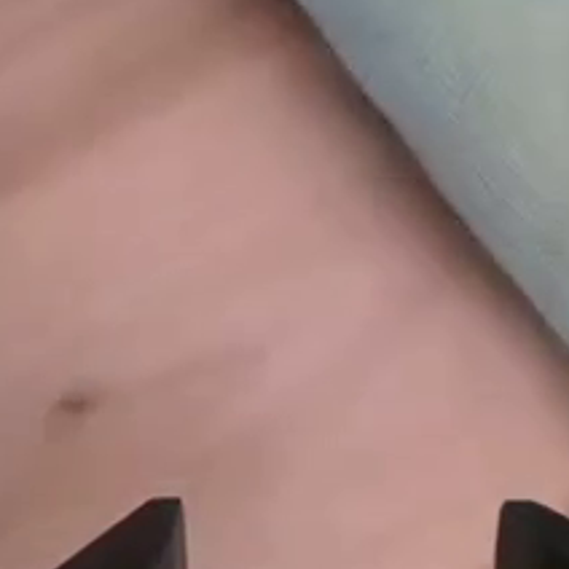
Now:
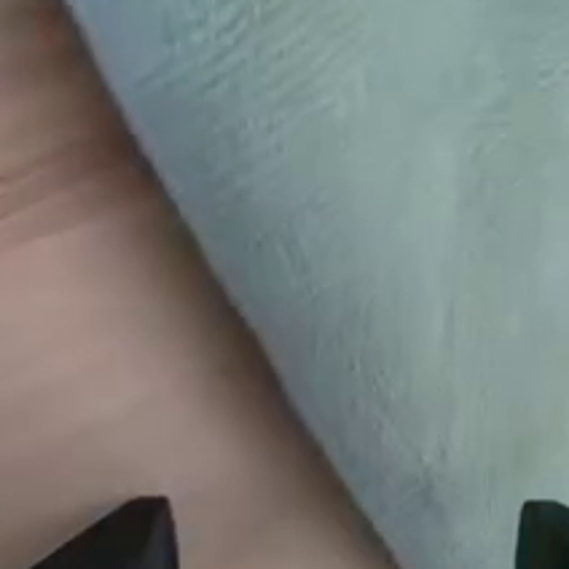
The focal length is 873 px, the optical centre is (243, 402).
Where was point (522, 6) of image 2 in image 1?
out of view
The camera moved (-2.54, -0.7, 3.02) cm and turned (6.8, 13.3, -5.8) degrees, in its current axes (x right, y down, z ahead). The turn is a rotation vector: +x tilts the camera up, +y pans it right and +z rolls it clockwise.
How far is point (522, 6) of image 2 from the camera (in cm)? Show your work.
Same point in image 1: out of view, so can't triangulate
Estimated depth: about 13.0 cm
